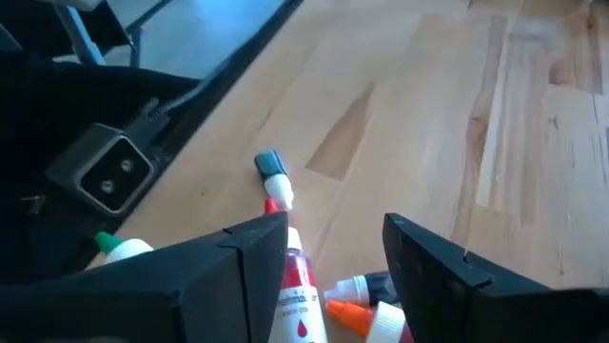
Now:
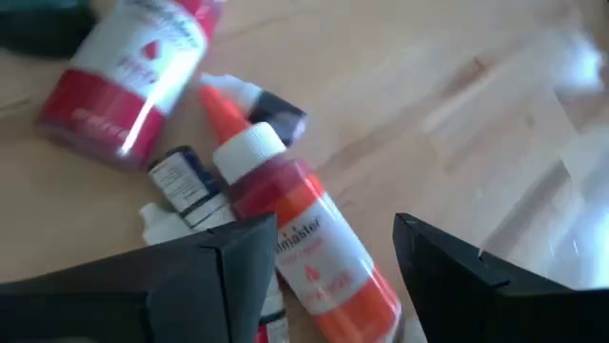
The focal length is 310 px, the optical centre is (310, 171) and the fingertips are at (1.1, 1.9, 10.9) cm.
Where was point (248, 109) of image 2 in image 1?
[367, 297]
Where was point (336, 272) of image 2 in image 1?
out of view
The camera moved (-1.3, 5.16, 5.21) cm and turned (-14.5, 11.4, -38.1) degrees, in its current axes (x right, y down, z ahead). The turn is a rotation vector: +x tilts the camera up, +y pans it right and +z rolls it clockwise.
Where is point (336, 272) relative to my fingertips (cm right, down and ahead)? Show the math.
Match in image 1: out of view, so can't triangulate
Depth ≈ 11.4 cm
Right of the camera = (x - centre x) * depth / focal length = (336 - 310) * 11.4 / 310 = 1.0 cm
Down from the camera = (y - centre y) * depth / focal length = (272 - 171) * 11.4 / 310 = 3.7 cm
Offset = (right, down, depth) - fingertips = (1.0, 3.7, 11.4) - (1.1, 1.9, 10.9) = (-0.1, 1.8, 0.5) cm
Between the fingers? no
